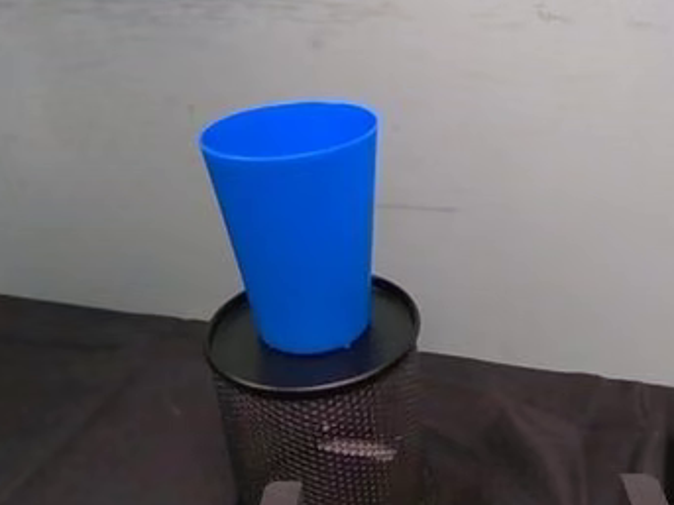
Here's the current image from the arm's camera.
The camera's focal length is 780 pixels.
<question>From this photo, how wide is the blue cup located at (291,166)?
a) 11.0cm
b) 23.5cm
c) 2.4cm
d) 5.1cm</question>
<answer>d</answer>
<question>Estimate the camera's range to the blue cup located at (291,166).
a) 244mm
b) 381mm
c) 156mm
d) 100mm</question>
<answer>a</answer>
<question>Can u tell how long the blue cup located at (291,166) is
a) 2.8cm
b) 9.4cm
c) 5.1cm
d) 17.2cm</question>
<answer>b</answer>
